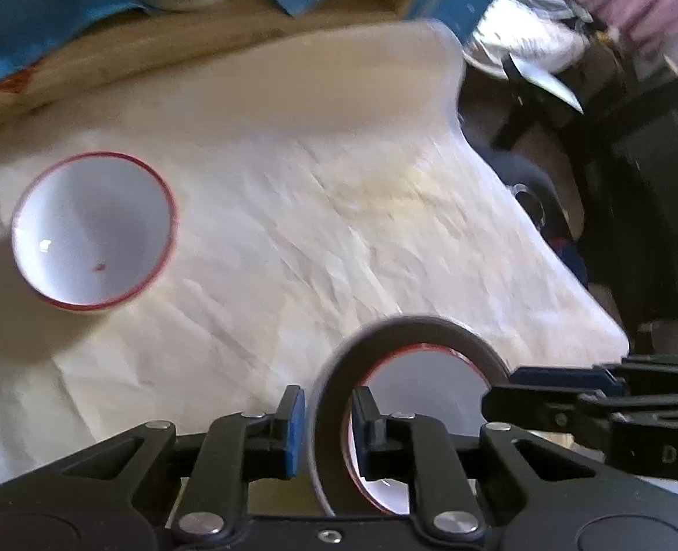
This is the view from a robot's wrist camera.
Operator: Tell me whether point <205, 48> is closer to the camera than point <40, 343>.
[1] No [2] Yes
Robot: [1] No
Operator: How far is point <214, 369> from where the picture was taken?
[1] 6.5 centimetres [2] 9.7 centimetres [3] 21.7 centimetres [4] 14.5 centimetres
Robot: [3] 21.7 centimetres
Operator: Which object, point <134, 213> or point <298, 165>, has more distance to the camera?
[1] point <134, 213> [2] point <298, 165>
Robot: [2] point <298, 165>
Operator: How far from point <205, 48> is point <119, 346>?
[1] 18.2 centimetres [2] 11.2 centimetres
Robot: [1] 18.2 centimetres
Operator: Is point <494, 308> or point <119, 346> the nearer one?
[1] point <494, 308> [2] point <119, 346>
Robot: [2] point <119, 346>
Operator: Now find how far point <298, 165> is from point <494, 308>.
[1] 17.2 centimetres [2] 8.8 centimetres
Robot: [1] 17.2 centimetres
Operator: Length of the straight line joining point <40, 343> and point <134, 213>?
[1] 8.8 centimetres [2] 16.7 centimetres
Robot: [1] 8.8 centimetres
